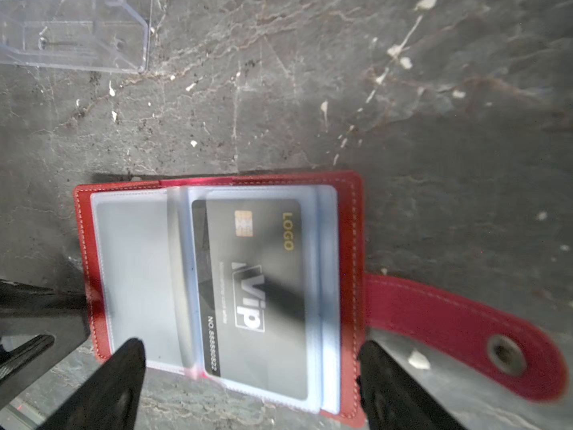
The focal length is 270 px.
The maximum extent of the grey credit card at (249, 252) is roughly 9 cm.
